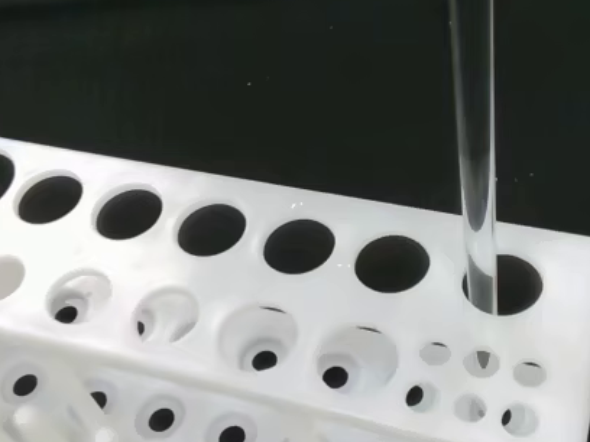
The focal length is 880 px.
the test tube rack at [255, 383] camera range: 9 in
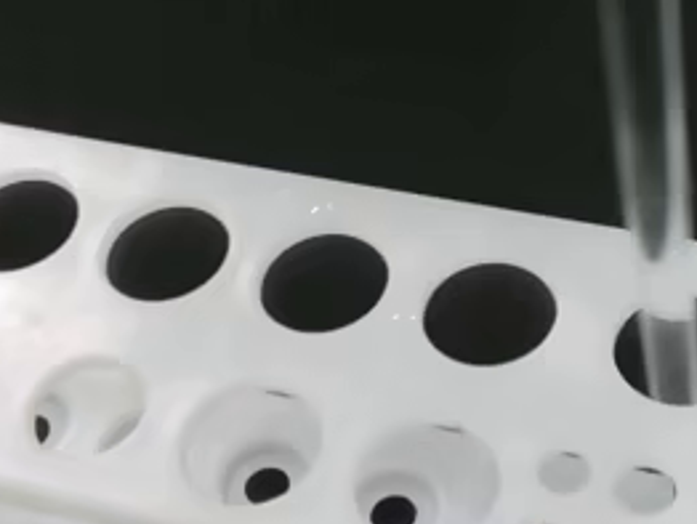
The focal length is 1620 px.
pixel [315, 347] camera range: 10 in
